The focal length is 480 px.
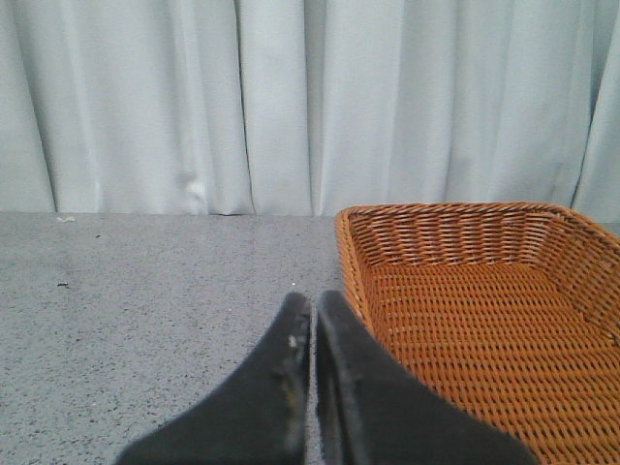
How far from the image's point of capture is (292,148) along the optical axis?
24.94 inches

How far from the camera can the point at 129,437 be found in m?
0.30

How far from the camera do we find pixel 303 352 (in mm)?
91

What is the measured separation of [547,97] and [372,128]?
0.21m

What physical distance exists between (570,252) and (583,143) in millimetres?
218

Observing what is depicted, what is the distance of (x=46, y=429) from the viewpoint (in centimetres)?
30.8

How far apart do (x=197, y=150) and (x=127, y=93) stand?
11.2 cm

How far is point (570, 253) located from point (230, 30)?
0.45 meters

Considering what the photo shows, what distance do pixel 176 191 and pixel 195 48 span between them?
7.72 inches

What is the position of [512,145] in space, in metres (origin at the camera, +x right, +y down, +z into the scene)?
(0.256, -0.085, 0.609)

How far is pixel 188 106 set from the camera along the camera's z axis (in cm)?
63.0

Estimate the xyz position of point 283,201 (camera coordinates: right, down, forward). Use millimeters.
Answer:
(-38, -16, 669)

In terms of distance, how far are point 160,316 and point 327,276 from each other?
0.567 feet

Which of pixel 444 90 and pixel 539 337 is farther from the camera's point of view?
pixel 444 90

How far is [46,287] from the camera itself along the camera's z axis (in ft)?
1.59

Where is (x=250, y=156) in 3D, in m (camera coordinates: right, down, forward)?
(-0.081, -0.077, 0.644)

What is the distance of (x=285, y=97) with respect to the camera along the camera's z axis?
0.61m

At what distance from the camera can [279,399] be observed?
6.8cm

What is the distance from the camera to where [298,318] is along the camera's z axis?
102 millimetres

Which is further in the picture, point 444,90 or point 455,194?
point 455,194

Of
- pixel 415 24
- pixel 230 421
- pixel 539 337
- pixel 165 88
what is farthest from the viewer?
pixel 165 88

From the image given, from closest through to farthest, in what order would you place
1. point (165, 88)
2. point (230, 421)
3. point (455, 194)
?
point (230, 421)
point (165, 88)
point (455, 194)

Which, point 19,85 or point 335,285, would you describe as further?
point 19,85
